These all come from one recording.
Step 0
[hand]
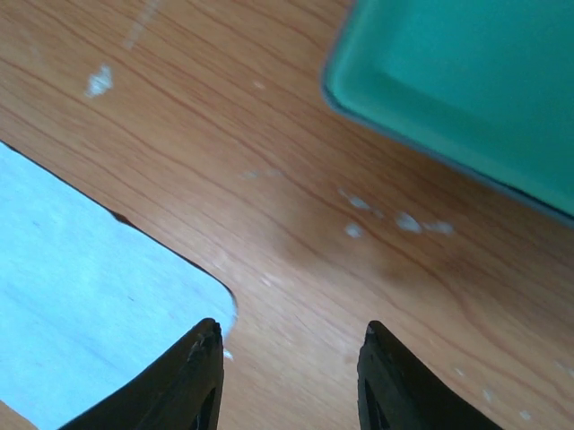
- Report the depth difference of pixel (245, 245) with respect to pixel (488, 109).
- 3 cm
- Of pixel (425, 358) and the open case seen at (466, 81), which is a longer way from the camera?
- pixel (425, 358)
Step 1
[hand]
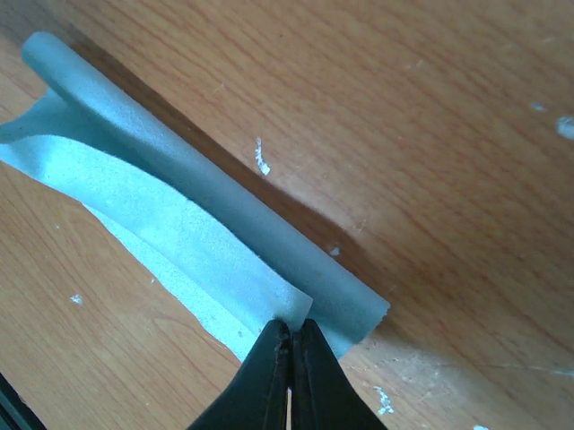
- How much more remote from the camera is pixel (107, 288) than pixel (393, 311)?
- 5 cm
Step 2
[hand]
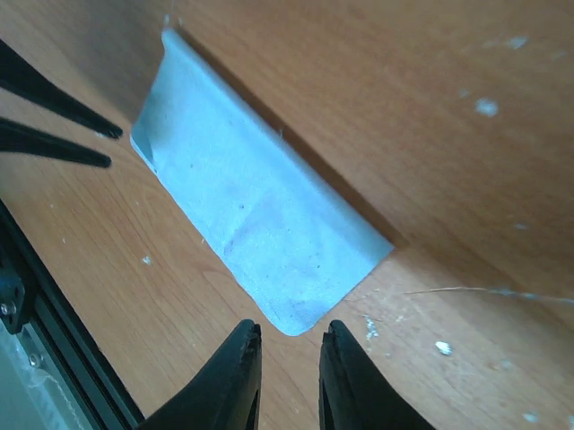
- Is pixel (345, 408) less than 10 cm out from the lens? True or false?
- true
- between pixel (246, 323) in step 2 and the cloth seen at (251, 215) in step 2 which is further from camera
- the cloth seen at (251, 215) in step 2
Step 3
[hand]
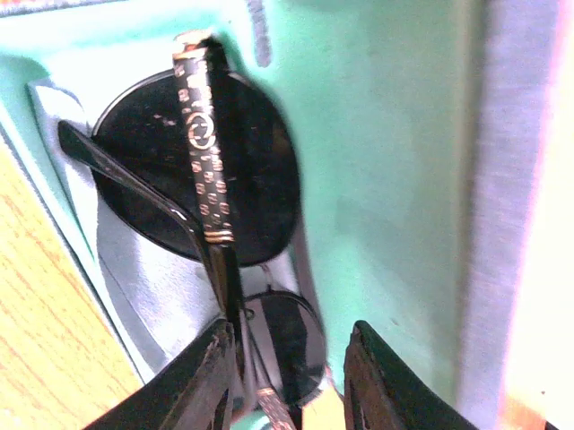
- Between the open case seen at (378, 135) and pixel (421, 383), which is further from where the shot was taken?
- the open case seen at (378, 135)
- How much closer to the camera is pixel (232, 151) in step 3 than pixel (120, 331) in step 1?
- 5 cm
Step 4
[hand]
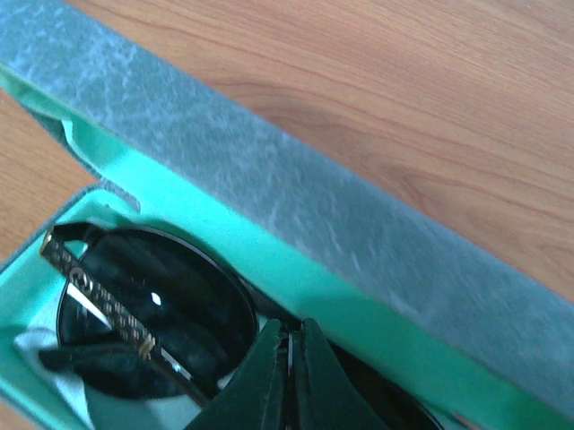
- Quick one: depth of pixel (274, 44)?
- 18 cm
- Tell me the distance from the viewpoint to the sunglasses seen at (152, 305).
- 10 cm
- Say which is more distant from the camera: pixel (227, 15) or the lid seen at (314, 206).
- pixel (227, 15)
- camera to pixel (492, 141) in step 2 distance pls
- 10 cm
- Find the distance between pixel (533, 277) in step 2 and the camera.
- 10 cm
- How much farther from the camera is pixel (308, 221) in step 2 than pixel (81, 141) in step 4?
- 4 cm
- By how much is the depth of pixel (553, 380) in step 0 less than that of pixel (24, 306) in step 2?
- 18 cm
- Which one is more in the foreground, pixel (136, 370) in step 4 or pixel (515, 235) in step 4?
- pixel (136, 370) in step 4
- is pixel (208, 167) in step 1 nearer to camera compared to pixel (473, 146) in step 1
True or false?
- false
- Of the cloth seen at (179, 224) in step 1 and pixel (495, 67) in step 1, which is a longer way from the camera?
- the cloth seen at (179, 224) in step 1
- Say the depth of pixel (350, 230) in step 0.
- 11 cm
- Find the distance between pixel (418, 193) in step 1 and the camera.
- 9 cm
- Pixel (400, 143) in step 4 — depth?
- 17 cm
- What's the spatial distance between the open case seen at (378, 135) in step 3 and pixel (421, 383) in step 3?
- 6 cm
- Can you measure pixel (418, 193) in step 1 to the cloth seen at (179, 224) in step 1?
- 7 cm
